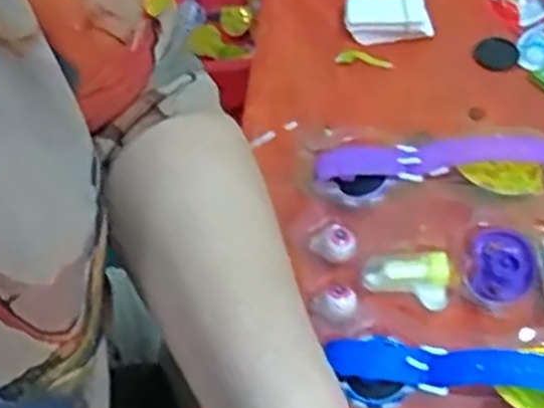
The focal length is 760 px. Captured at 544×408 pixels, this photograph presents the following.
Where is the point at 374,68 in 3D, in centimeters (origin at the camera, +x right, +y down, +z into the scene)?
(7.1, -9.4, 52.9)

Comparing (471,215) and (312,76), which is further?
(312,76)

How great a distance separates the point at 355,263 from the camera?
0.415m

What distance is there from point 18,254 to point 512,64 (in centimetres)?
37.5

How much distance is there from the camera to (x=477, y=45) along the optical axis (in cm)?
53.4

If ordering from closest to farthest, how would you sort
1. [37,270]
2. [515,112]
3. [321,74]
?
1. [37,270]
2. [515,112]
3. [321,74]

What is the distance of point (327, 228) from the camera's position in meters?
0.425

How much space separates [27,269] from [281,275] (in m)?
0.093

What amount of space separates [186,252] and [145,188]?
42 mm

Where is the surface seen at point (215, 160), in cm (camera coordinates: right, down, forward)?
(-2.4, -1.9, 33.9)

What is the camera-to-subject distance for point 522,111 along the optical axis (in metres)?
0.481

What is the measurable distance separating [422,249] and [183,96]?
0.513 feet

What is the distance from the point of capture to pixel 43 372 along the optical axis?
11.15 inches

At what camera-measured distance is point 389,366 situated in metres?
0.367

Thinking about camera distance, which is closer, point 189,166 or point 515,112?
point 189,166

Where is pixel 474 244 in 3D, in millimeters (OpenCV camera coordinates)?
(112, 22, 414)

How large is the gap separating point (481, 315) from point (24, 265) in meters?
0.237

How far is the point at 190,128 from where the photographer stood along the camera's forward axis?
345 mm

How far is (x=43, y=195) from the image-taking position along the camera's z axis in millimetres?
269

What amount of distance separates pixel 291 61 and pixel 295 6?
56 millimetres

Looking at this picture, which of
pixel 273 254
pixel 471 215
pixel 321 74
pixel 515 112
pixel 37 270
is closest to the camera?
pixel 37 270

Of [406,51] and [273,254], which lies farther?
[406,51]

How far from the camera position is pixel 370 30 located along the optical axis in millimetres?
537
